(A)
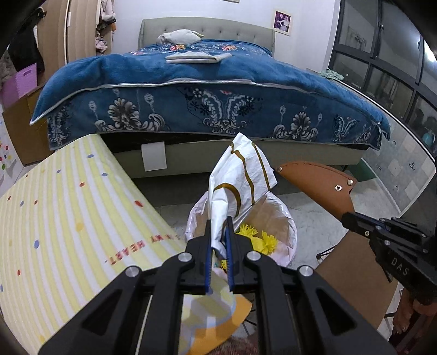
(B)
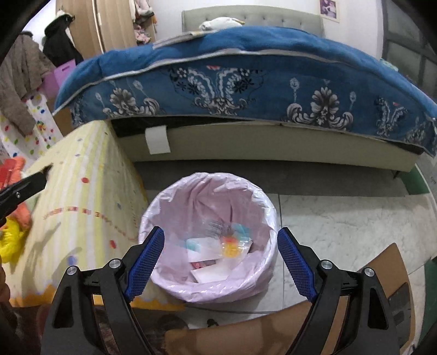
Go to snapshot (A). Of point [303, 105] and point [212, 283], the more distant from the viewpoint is point [303, 105].
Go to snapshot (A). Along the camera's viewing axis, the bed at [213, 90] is 16.3 inches out.
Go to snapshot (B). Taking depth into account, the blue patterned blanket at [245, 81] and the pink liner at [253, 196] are 11.1 inches apart.
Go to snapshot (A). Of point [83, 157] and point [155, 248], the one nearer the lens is point [155, 248].
